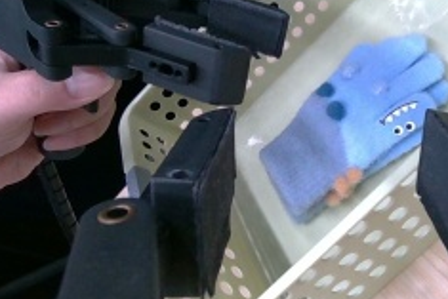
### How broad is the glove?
6.9 centimeters

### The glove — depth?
25.7 centimeters

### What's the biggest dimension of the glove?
13.5 centimeters

